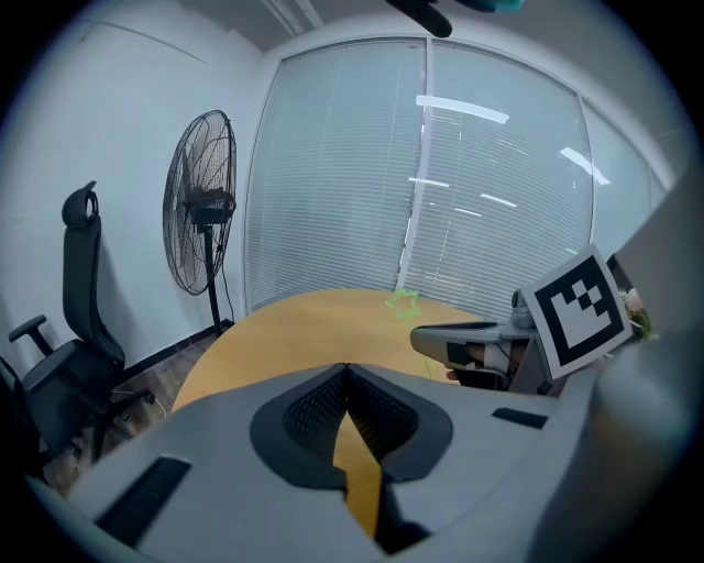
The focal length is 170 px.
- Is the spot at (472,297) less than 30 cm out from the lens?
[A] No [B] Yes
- [A]
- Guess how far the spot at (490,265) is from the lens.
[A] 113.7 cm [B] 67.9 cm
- [B]
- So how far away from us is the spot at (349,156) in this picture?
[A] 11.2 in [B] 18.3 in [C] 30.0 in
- [C]
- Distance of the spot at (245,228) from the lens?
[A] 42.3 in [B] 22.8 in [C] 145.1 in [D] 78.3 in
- [A]
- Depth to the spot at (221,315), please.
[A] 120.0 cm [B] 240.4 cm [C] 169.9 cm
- [A]
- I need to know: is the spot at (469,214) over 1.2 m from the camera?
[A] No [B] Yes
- [A]
